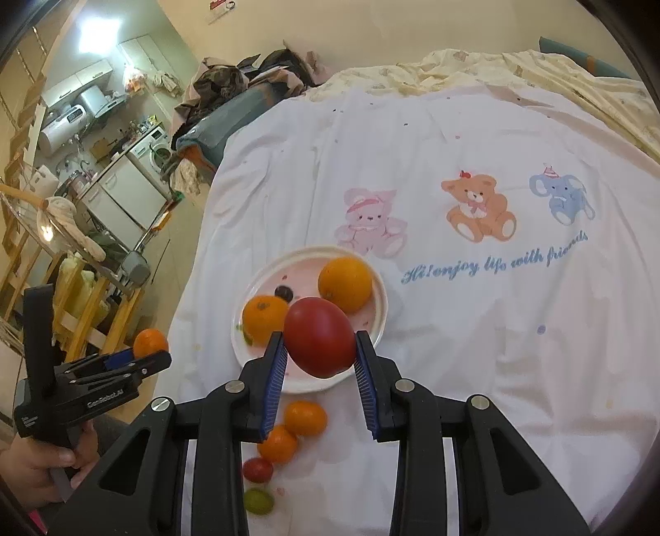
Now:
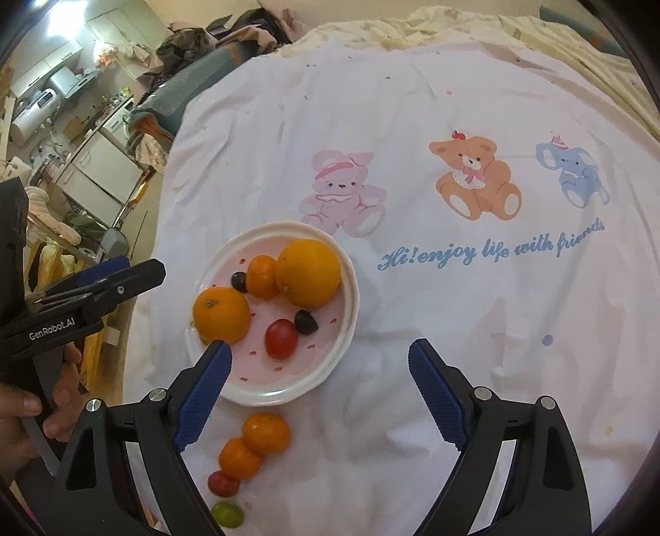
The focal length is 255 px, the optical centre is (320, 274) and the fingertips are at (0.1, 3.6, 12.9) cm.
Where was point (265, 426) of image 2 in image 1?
[304, 411]
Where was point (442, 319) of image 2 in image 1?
[453, 318]
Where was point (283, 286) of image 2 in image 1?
[326, 293]
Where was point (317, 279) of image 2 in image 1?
[356, 287]
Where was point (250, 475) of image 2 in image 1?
[285, 460]
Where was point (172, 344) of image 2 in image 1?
[216, 345]
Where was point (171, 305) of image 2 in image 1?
[216, 312]
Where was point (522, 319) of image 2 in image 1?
[519, 316]
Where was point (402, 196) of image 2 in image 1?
[420, 226]
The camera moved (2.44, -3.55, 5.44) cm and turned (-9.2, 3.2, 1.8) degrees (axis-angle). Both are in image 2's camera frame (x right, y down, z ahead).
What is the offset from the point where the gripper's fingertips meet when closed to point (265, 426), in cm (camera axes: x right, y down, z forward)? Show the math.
Match in image 1: (304, 411)
Lens distortion: too large to triangulate
Depth ~ 18.7 cm
Right of the camera ~ -4.7 cm
Down from the camera ~ 13.0 cm
Offset = (right, down, depth) - fingertips = (-4.7, 13.0, 18.7) - (0.1, 3.6, 12.9) = (-4.8, 9.4, 5.8) cm
If I closed now, would that point be between the fingertips? no
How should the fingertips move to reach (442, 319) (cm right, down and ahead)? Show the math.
Match in image 1: (453, 318)
Lens distortion: large, but it mostly cancels out here
Without the rotation = (453, 318) rotated by (9.2, -3.2, -1.8) degrees = (434, 272)
Parallax in y = 272 - 319 = -47 px
Pixels from centre = 272 - 274 = -2 px
Depth = (focal length * move down - pixels from centre * move ahead) / parallax = (255 * (-3.55) - (-2) * 5.44) / (-47) = (-905.25 - (-10.88)) / (-47) = -894.37 / (-47) = 19.0 cm
Right of the camera ~ 10.1 cm
Down from the camera ~ 3.7 cm
Offset = (right, down, depth) - fingertips = (10.1, 3.7, 19.0) - (0.1, 3.6, 12.9) = (10.0, 0.1, 6.1) cm
If I closed now, would that point be between the fingertips? no
